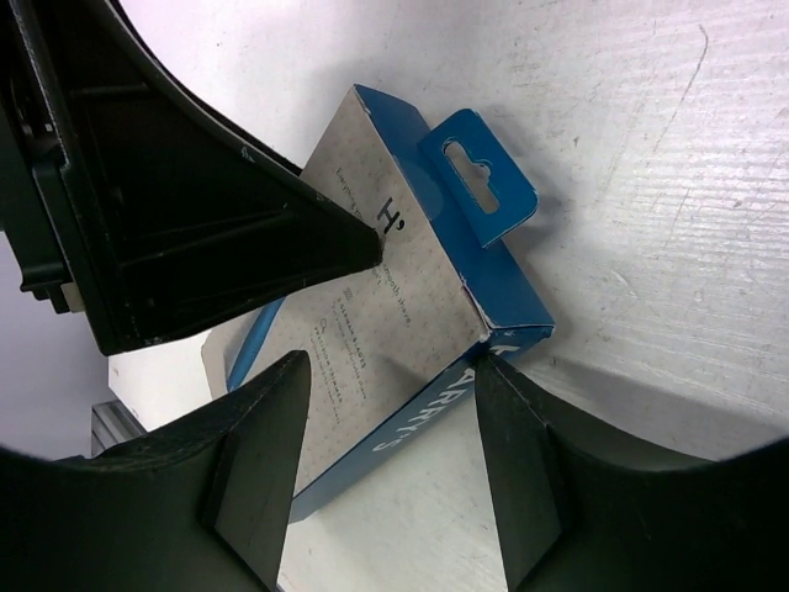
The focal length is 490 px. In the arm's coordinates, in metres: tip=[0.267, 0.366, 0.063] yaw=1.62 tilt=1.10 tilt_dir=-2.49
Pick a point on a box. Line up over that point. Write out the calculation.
Box: pixel (392, 333)
Going straight down, the gripper lands at: (403, 352)
Gap right in the image ≈ -0.006 m
Gap up in the image ≈ 0.005 m
Image right, in the arm's axes = (cos(yaw), sin(yaw)) = (cos(1.62), sin(1.62)) = (-0.049, 0.999)
Image up, in the arm's axes = (-sin(yaw), cos(yaw)) = (-0.999, -0.049)
Move = gap right × image right + gap up × image up = -0.006 × (-0.049, 0.999) + 0.005 × (-0.999, -0.049) = (-0.005, -0.006) m
Goal = tip + move = (0.267, 0.366) + (-0.005, -0.006) = (0.262, 0.360) m
Length of the move = √((-0.005)² + (-0.006)²) = 0.008 m
Already lined up (within 0.02 m)? 0.008 < 0.02, so yes
